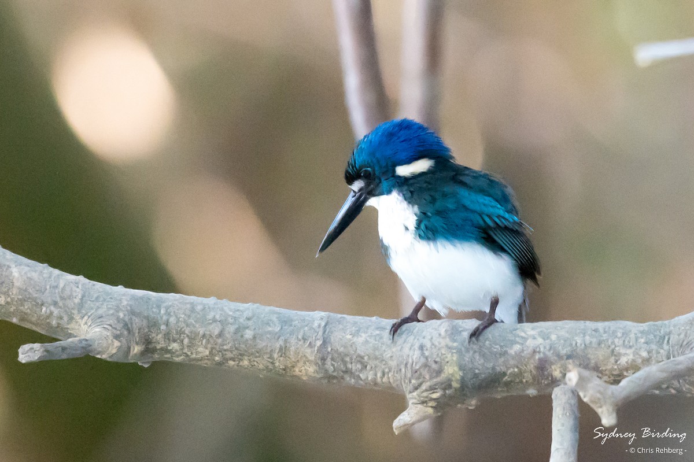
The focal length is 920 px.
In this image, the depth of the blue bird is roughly 0.28 m.
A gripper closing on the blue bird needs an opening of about 0.04 m.
